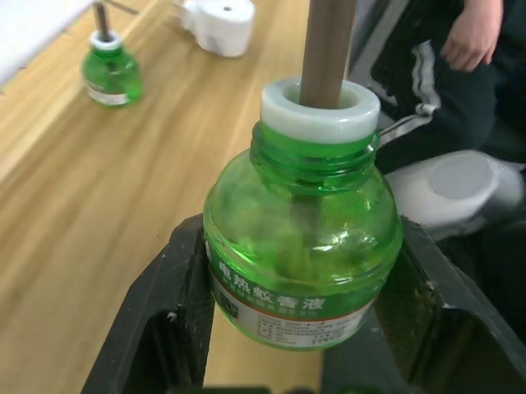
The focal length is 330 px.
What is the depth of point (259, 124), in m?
0.06
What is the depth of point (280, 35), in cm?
40.1
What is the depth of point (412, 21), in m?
0.85
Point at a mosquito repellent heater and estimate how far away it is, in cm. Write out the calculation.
Pixel: (223, 16)
Edge pixels: (186, 29), (252, 29)
Size in pixels = 252 − 186 = 66 px
Real size ≈ 7.0 cm
Distance from the camera = focal length × real size ÷ size in pixels = 330 × 7.0 ÷ 66 = 35.0 cm
